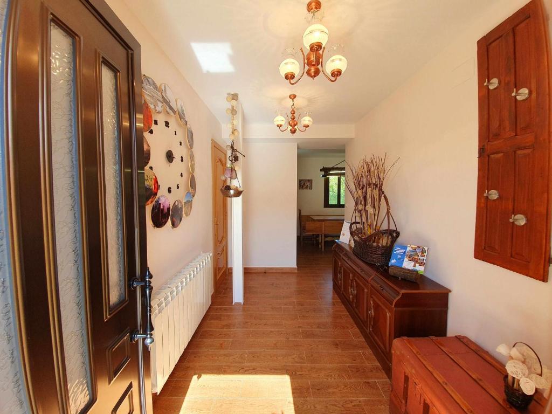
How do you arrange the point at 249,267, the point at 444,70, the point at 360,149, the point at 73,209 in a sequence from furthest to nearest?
the point at 249,267
the point at 360,149
the point at 444,70
the point at 73,209

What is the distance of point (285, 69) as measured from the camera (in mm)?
1448

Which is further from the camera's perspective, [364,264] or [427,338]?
[364,264]

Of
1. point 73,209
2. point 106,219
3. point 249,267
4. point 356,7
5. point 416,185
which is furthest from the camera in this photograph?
point 249,267

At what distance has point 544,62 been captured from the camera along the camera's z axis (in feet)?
3.52

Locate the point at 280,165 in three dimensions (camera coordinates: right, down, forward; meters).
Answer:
(0.09, -0.80, 4.11)

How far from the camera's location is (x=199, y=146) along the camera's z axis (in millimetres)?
2658

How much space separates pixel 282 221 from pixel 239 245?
1.46 metres

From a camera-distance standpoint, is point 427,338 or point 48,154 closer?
point 48,154

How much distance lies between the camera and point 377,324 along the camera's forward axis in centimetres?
196

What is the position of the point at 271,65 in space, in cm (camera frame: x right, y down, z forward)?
(-4, -132, 199)

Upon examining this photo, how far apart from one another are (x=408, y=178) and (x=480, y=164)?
84 cm

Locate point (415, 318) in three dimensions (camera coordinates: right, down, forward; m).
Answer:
(1.11, 0.88, 1.68)

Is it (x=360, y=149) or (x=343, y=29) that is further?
(x=360, y=149)

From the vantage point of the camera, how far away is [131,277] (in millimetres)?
970

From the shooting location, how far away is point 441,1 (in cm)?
132

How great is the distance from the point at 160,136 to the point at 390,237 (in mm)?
2348

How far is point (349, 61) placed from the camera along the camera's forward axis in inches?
75.5

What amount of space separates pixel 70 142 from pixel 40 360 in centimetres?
62

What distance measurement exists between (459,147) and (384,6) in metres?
1.11

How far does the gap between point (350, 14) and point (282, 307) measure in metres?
3.03

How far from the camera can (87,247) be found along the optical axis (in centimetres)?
73

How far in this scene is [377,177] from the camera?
101 inches
